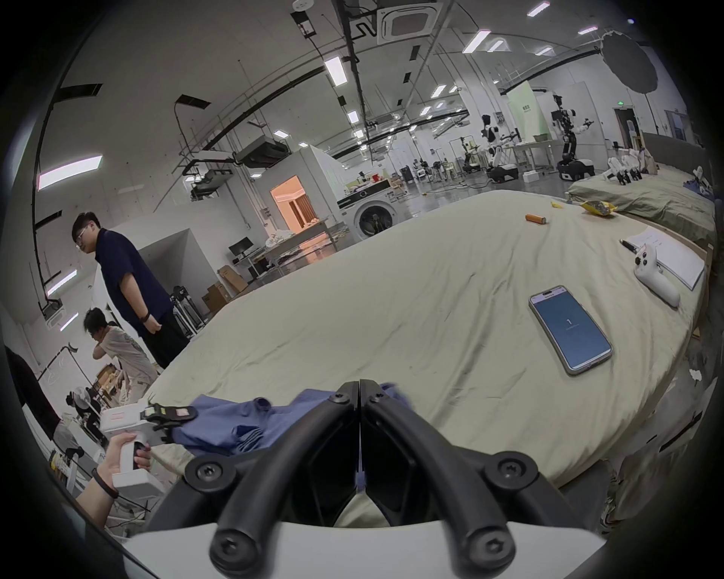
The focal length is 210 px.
How far is point (x=307, y=182) from point (x=204, y=207)?
(A) 6.0 feet
(B) 11.3 feet
B

Where along the depth axis is point (x=501, y=188), counting from the camera?
(A) 66.3 feet
(B) 36.3 feet
(C) 19.9 feet
(D) 10.9 feet
D

How far off is point (x=204, y=207) from whoever took this picture?
(A) 26.3 feet
(B) 10.2 feet
(C) 42.1 feet
(D) 16.4 feet
D

What is the depth separation between point (x=540, y=218) and point (x=307, y=182), the farther of the two?
(A) 31.5 feet
(B) 19.7 feet
(C) 12.3 feet
B

Is it the case that point (x=483, y=415) lies farther from the camera than point (x=393, y=192)?
(A) No
(B) Yes
A

Depth of point (x=220, y=203) from the viewer?
(A) 8.6 feet
(B) 18.6 feet
B

Straight-line distance, point (x=483, y=415) to point (x=393, y=192)?
(A) 11.0 feet
(B) 7.2 feet
B

